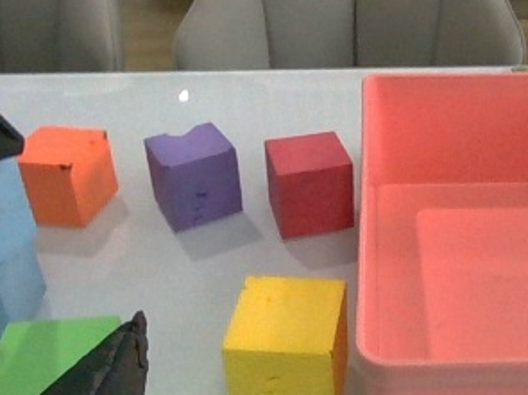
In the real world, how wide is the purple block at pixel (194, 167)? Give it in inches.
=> 2.8 in, roughly.
